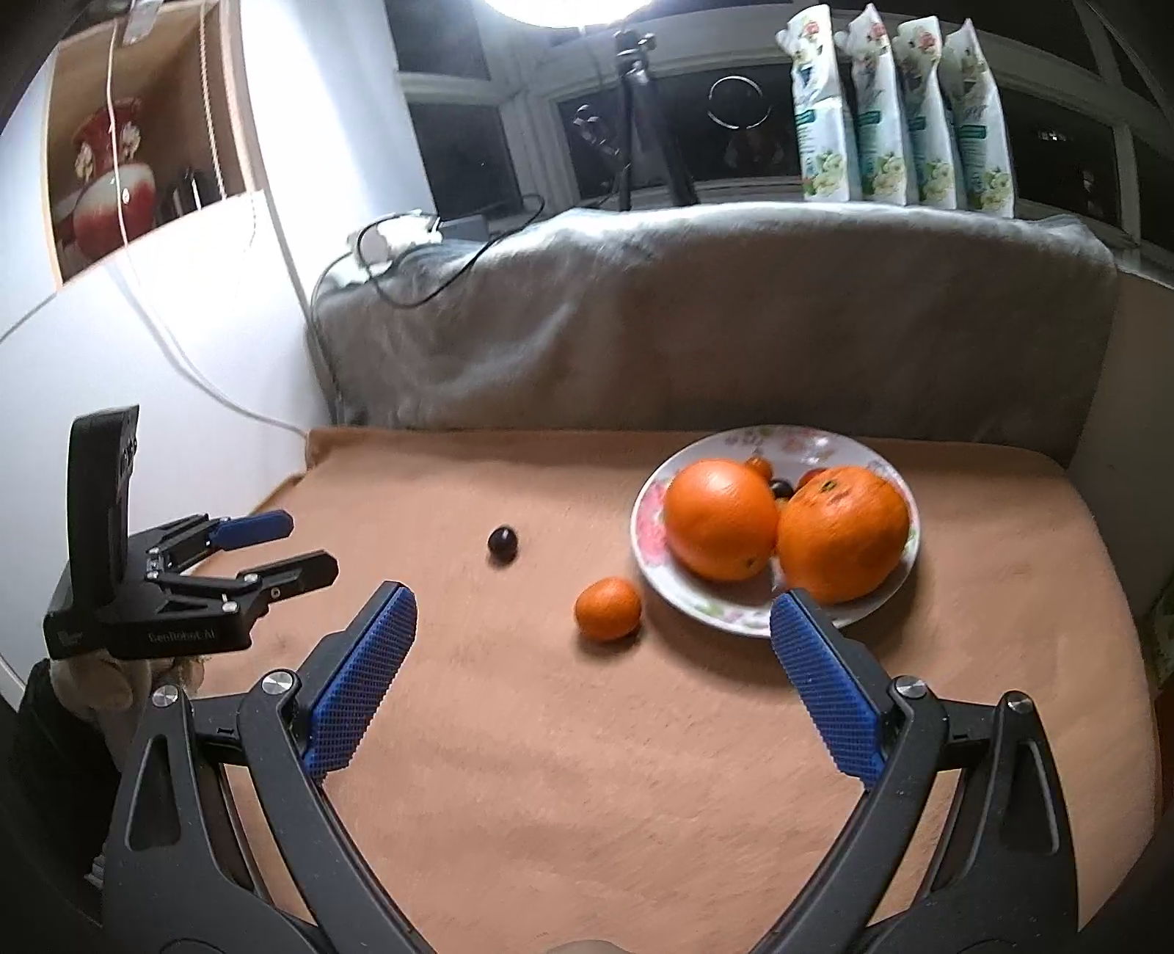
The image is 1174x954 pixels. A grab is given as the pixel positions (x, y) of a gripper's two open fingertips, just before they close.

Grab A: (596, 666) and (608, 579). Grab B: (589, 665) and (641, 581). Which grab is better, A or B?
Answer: A

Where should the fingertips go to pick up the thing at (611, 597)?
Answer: [[592, 679], [603, 571]]

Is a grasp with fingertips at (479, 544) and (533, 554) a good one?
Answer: Yes

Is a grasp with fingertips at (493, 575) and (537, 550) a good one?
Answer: No

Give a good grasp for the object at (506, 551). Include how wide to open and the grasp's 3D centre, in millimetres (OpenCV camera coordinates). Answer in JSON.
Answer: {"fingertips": [[493, 567], [520, 529]], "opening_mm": 41, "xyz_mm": [-60, 61, 320]}

